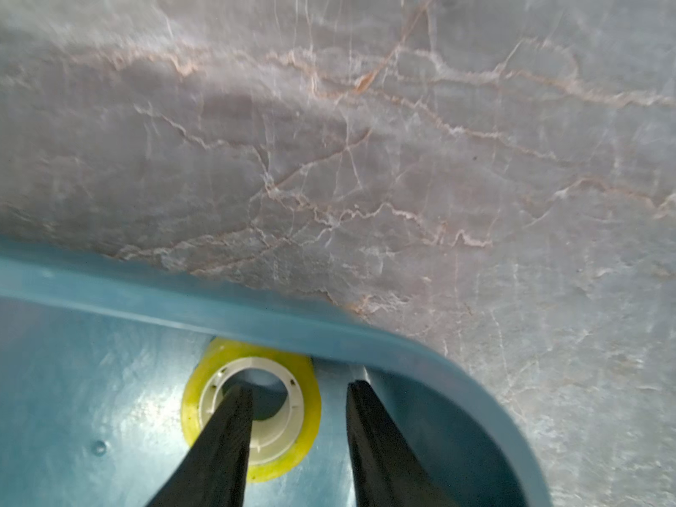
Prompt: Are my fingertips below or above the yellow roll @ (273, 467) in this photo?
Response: Above.

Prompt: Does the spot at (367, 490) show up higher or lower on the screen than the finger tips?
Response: Lower.

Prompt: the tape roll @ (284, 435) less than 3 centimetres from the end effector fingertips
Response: Yes.

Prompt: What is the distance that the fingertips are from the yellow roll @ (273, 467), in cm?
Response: 2.6 centimetres.

